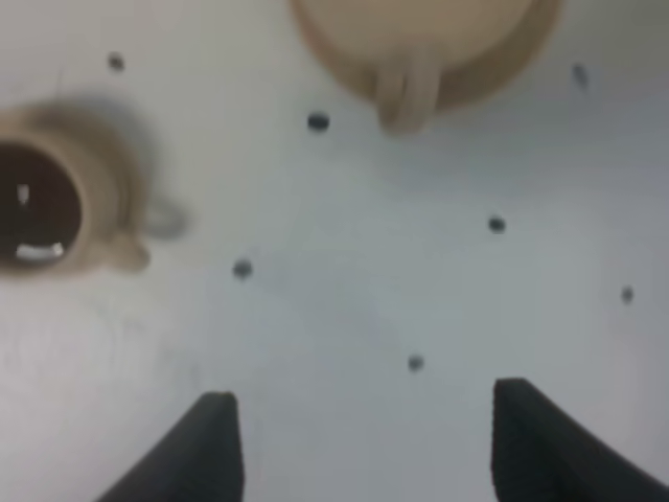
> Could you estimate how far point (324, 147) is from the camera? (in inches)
Roughly 10.1in.
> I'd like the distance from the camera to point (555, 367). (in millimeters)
Roughly 279mm from the viewpoint.
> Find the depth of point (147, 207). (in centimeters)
Roughly 25.4cm.
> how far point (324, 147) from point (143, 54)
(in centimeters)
7.8cm
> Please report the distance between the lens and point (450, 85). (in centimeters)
It's roughly 24.0cm from the lens.
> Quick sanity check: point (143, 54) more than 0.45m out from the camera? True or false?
False
